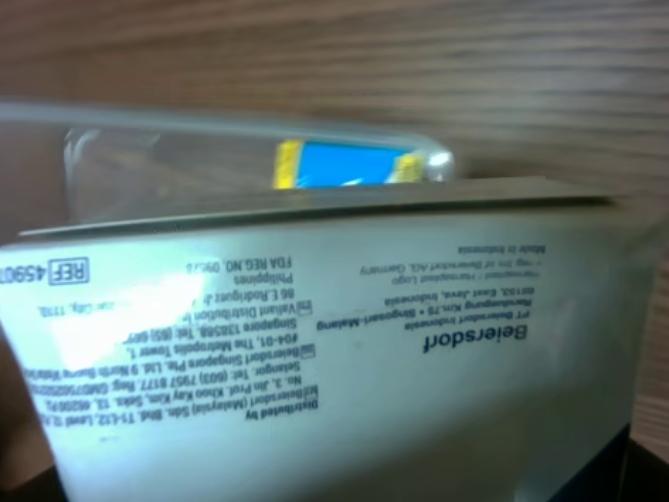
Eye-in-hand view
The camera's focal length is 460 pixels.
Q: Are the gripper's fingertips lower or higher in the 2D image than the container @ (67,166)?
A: lower
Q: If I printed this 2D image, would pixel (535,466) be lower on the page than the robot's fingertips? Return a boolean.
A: true
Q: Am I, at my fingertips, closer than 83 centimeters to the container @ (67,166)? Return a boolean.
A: true
